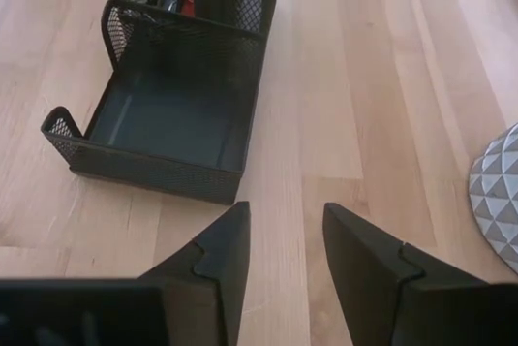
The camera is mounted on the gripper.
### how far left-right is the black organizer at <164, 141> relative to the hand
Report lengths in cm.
left: 7.4

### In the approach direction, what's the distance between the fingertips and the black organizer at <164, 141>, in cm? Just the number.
11.1

